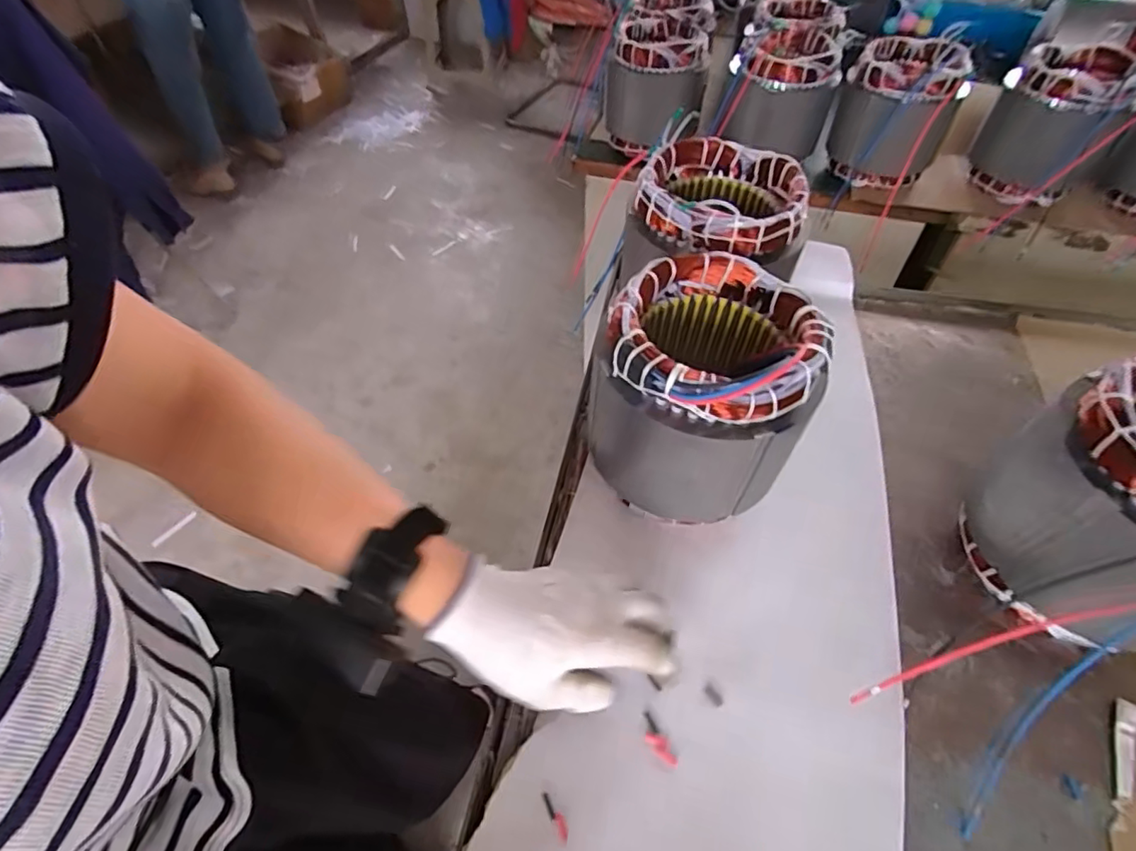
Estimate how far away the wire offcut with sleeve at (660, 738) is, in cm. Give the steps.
Opposite edges: (643, 713), (676, 764)
Physical span ≈ 3.8 cm
Apparent span = sqrt((676 - 643)^2 + (764 - 713)^2) = 61 px
Focal length ≈ 570 px
Depth = focal length * physical span / apparent span = 570 * 3.8 / 61 = 35.5 cm
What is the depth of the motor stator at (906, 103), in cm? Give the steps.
Opposite edges: (889, 35), (889, 189)
Physical span ≈ 23.1 cm
Apparent span = 189 - 35 = 154 px
Depth = focal length * physical span / apparent span = 570 * 23.1 / 154 = 85.5 cm
